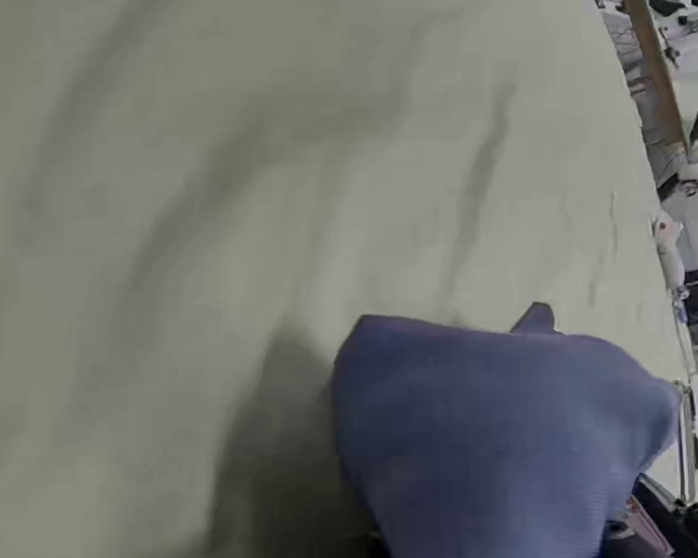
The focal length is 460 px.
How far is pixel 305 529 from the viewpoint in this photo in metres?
0.09

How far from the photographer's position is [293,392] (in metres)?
0.09

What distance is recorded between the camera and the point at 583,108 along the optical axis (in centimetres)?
38.2

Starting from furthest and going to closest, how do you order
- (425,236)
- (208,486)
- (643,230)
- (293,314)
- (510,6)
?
1. (643,230)
2. (510,6)
3. (425,236)
4. (293,314)
5. (208,486)

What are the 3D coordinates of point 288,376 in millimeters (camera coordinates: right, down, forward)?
(-13, 19, 93)

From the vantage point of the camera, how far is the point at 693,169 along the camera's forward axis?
3218 millimetres

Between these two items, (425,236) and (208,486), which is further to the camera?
(425,236)

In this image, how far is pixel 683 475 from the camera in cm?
40.6

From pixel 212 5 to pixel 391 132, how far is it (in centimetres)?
6.4

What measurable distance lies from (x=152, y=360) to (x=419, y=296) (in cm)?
7.8

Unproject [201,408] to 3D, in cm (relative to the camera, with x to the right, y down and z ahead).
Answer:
(-2.7, 2.2, 7.8)

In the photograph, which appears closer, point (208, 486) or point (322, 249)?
point (208, 486)

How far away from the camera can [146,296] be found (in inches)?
2.96

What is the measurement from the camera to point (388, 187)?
5.10 inches

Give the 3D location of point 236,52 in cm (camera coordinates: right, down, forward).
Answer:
(-2.8, -5.0, 9.8)

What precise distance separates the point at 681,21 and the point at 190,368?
4860 mm

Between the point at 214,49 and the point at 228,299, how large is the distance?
0.05m

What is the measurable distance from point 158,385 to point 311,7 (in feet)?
0.34

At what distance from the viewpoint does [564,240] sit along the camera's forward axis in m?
0.24

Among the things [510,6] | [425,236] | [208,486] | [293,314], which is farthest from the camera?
[510,6]

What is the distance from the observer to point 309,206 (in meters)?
0.11

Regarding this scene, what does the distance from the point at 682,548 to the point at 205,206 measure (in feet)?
0.71

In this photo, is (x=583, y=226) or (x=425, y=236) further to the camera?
(x=583, y=226)
